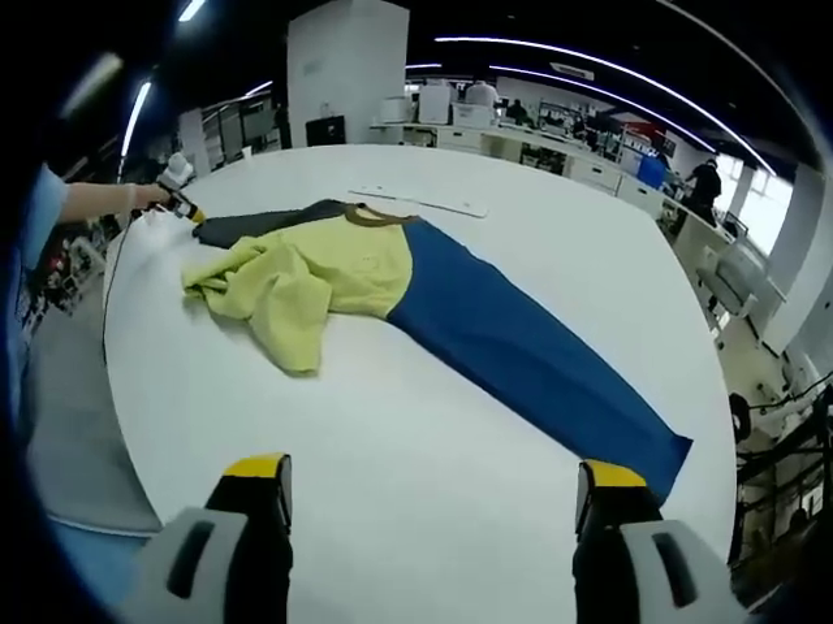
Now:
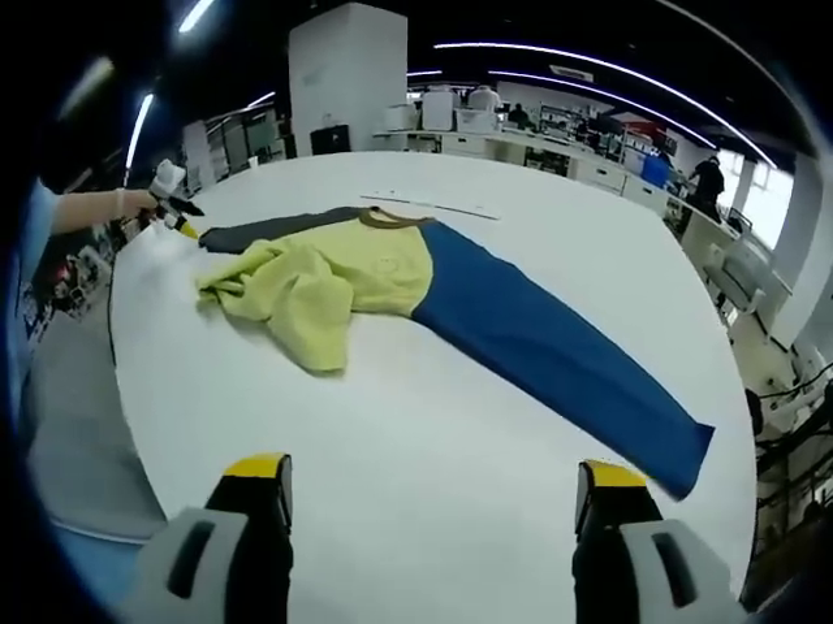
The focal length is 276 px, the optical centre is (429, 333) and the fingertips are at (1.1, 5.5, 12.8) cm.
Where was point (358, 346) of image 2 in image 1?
[332, 347]
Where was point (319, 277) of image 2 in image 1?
[297, 277]
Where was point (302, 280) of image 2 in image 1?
[282, 279]
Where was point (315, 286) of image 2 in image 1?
[293, 286]
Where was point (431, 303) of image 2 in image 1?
[408, 305]
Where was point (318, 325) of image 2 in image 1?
[295, 325]
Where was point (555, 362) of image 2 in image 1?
[529, 367]
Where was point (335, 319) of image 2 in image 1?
[311, 319]
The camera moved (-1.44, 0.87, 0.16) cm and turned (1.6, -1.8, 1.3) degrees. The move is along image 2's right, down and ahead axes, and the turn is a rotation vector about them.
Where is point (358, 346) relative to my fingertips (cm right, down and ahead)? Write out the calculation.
Match in image 1: (332, 347)
Lens distortion: too large to triangulate
Depth by eye: about 22.7 cm
Right of the camera: about -6.0 cm
Down from the camera: about 1.1 cm
From the fingertips = (right, down, depth) - fingertips = (-6.0, 1.1, 22.7) - (1.1, 5.5, 12.8) = (-7.1, -4.4, 9.9) cm
Between the fingers? no
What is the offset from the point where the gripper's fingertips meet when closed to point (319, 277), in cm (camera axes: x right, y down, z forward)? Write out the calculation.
Match in image 1: (297, 277)
Lens distortion: too large to triangulate
Depth by eye: about 22.2 cm
Right of the camera: about -9.5 cm
Down from the camera: about -4.9 cm
From the fingertips = (right, down, depth) - fingertips = (-9.5, -4.9, 22.2) - (1.1, 5.5, 12.8) = (-10.6, -10.4, 9.4) cm
Between the fingers? no
